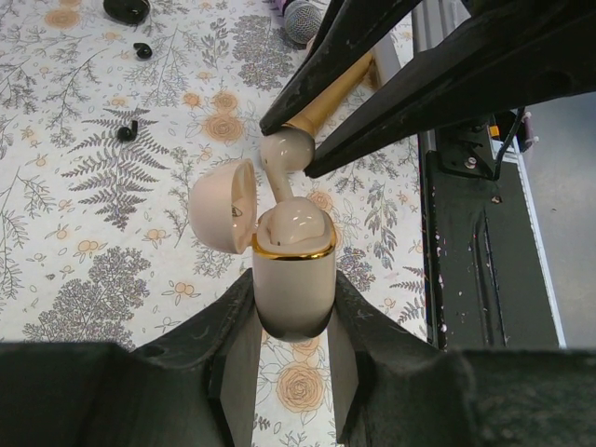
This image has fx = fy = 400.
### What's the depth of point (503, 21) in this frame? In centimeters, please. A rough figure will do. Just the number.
10

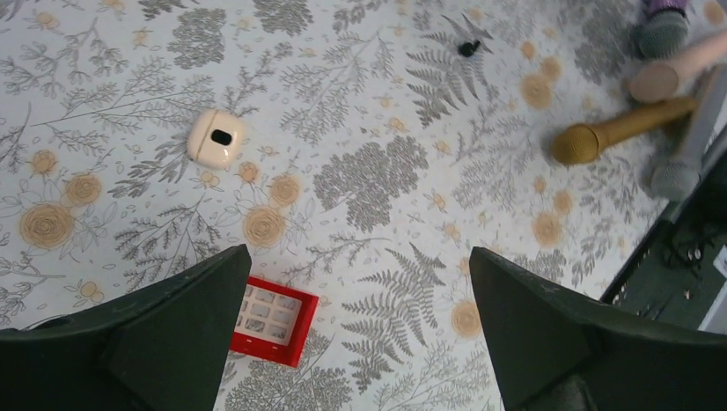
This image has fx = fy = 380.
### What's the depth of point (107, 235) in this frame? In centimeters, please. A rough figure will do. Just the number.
33

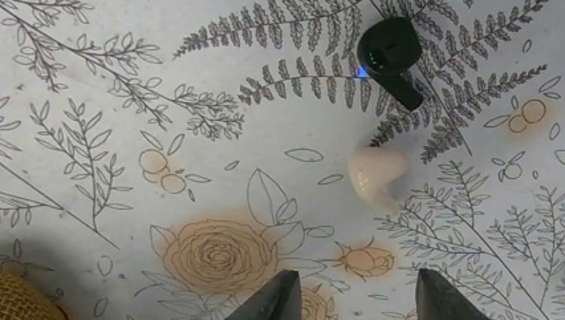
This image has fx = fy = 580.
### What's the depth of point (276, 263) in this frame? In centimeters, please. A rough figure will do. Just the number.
22

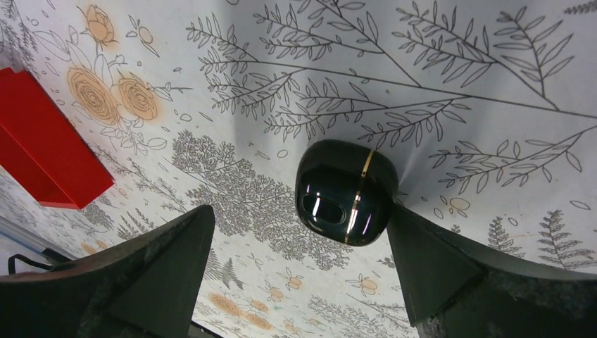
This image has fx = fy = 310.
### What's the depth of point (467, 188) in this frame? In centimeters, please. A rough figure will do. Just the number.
13

